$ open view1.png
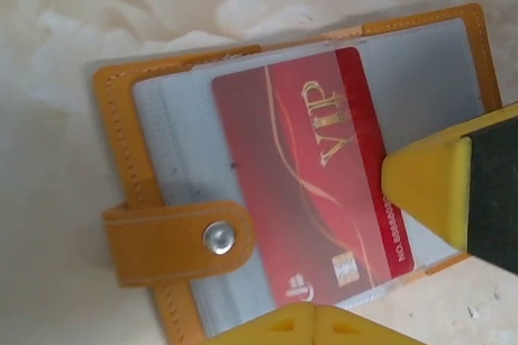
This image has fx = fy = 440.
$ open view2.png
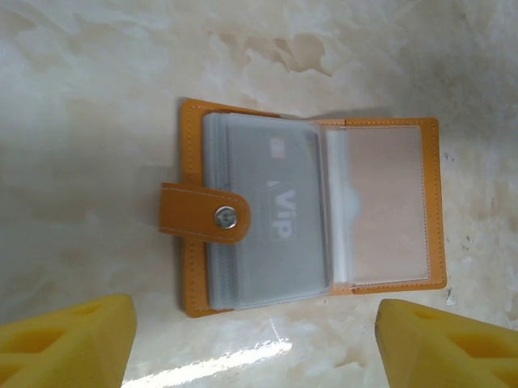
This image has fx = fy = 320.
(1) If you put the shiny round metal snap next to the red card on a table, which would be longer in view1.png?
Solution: red card
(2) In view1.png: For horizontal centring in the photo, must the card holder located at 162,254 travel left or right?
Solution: right
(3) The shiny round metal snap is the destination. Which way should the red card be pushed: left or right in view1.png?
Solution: left
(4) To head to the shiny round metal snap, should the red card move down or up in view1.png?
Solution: down
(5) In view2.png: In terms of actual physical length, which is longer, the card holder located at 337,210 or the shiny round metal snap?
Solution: card holder
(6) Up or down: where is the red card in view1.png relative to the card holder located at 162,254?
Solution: up
